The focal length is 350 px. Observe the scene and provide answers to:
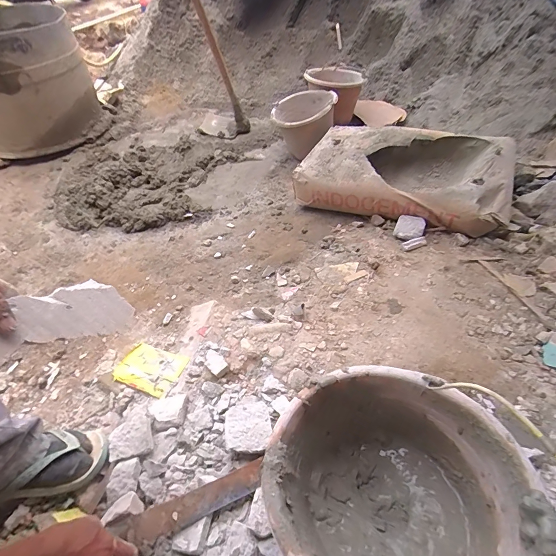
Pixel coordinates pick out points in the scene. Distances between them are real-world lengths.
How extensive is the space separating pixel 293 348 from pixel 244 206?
0.705 m

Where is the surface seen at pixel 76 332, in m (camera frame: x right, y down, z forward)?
(-0.242, 0.066, 0.417)

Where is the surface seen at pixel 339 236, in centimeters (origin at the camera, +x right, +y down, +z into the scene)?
(18.4, -12.4, 103.3)

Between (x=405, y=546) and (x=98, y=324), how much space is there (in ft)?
1.561

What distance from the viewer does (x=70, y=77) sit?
4.510 feet

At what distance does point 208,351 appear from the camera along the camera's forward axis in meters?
0.748

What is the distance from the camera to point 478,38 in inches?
49.12

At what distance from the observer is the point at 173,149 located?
149.5 centimetres

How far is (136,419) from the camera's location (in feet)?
2.025

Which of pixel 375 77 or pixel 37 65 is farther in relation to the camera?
pixel 375 77

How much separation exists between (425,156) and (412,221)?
0.319 m

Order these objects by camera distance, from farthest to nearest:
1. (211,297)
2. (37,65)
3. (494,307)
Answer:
(37,65), (211,297), (494,307)

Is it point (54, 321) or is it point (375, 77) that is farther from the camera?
point (375, 77)

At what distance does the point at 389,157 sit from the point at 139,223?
0.883 m

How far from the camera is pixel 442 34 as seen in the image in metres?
1.279

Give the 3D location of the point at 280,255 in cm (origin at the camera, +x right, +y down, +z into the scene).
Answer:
(0.6, -6.6, 101.7)

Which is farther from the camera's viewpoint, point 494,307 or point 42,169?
point 42,169

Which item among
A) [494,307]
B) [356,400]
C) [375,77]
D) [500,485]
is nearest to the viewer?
[500,485]

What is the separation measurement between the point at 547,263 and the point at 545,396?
38.5 centimetres

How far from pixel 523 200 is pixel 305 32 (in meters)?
1.335

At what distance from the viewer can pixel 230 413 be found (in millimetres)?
599

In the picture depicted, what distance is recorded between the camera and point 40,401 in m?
0.771

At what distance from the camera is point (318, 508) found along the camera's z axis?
0.477 meters
